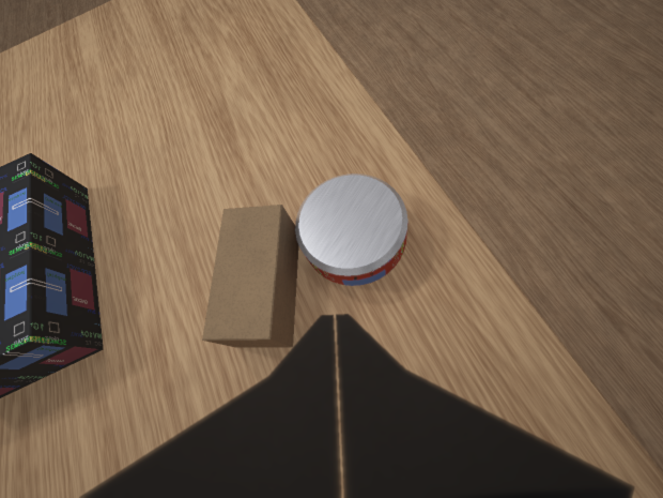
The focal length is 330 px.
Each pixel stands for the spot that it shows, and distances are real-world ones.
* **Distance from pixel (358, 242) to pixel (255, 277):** 7.6 centimetres
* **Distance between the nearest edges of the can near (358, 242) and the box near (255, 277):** 0.5 centimetres
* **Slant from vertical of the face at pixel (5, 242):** 90 degrees
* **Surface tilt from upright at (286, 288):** 0 degrees
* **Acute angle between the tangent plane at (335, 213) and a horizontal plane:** 0 degrees
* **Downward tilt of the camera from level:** 66 degrees
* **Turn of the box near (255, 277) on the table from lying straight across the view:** 89 degrees
